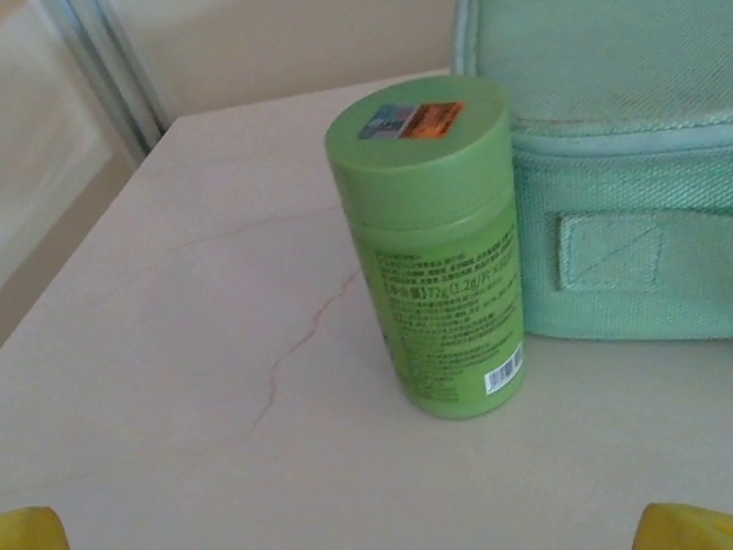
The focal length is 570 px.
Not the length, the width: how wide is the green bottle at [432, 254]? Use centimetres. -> About 4.6 cm
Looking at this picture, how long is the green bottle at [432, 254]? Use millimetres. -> About 114 mm
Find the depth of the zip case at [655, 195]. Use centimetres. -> About 16.2 cm
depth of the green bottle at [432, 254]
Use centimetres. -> About 15.4 cm
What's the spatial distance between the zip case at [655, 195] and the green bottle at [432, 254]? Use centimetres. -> About 6.9 cm
